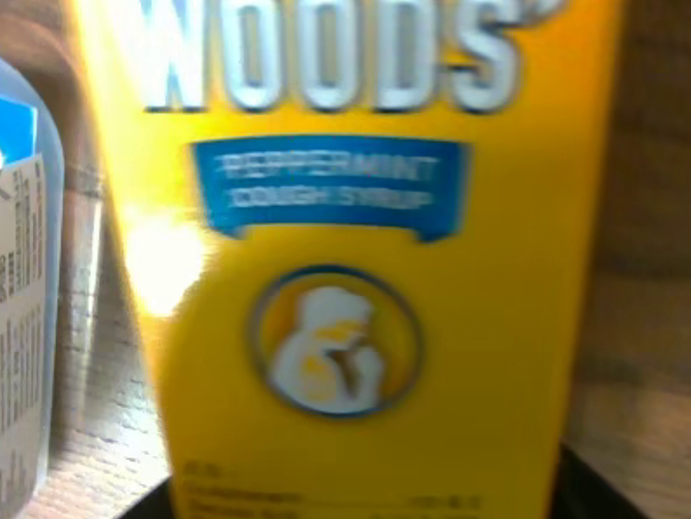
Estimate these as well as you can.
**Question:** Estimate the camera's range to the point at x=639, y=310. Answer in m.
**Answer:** 0.103m

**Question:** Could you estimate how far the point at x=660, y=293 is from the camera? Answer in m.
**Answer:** 0.101m

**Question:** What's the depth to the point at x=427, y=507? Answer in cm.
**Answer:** 6.3cm

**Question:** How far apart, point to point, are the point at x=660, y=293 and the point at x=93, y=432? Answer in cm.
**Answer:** 13.3cm

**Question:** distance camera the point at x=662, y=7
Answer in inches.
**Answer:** 3.3in

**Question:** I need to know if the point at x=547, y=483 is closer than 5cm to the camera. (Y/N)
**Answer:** N

